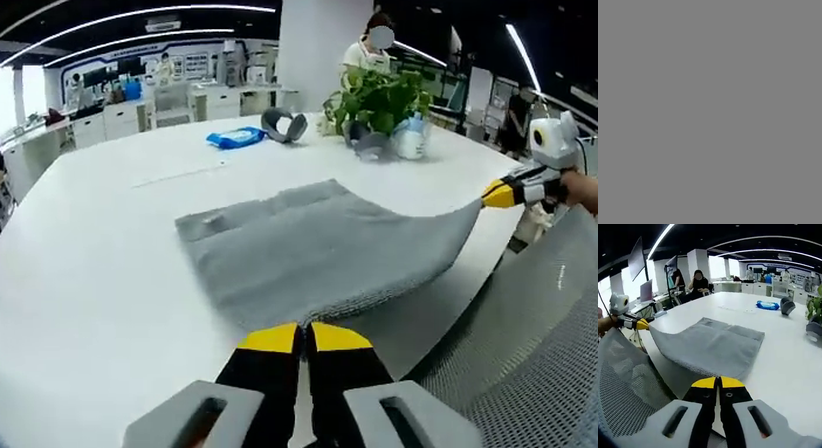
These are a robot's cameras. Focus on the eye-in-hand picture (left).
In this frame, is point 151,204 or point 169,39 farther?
point 169,39

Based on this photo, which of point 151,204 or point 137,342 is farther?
point 151,204

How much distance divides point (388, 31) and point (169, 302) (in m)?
1.880

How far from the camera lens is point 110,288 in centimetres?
25.1

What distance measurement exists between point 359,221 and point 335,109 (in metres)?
0.589

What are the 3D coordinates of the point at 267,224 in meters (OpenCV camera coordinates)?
(-0.048, 0.000, 0.376)

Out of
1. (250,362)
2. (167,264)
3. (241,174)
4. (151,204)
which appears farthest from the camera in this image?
(241,174)

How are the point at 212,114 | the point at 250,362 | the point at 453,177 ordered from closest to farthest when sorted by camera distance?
the point at 250,362
the point at 453,177
the point at 212,114

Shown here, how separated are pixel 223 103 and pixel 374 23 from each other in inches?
73.68

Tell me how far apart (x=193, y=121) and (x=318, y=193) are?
100.93 inches

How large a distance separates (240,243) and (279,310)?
0.125m

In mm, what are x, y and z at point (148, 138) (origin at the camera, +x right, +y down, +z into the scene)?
(-604, -327, 807)

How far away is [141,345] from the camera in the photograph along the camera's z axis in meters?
0.200

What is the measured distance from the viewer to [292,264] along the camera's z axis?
1.012ft

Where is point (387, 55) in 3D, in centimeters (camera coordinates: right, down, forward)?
(65.4, -125.7, 145.0)

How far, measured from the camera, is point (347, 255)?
32.3cm

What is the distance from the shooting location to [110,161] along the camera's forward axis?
607 mm

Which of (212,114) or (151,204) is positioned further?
(212,114)

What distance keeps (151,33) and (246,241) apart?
6955 mm

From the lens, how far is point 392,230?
0.358 metres

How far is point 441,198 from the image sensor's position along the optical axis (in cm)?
53.0

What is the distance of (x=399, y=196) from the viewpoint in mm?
522

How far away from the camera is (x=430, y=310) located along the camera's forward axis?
266mm
